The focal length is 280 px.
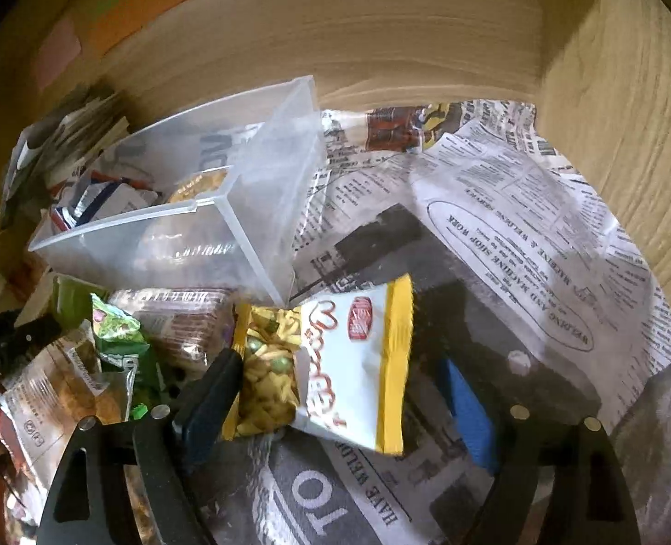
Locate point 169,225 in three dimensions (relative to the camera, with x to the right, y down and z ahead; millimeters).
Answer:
(-71, -21, 106)

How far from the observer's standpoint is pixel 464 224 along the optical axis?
16.3cm

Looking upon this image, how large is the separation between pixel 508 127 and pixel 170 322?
34.8 cm

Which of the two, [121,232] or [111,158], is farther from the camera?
[111,158]

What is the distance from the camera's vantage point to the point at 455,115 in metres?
0.243

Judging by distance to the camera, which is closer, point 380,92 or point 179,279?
point 179,279

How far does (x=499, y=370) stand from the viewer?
105 mm

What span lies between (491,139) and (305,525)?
0.326m

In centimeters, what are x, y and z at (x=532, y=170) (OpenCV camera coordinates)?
(17.4, -9.2, 19.5)

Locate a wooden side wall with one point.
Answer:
(645, 138)

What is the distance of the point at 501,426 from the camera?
0.058 metres

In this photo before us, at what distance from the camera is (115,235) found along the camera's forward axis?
0.115 meters

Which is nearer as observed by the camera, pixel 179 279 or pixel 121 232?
pixel 121 232

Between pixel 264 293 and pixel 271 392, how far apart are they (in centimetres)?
5.6

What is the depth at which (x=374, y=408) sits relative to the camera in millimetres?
83

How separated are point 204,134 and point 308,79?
4.93 inches

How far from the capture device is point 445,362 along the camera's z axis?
0.304ft

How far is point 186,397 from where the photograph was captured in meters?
0.073
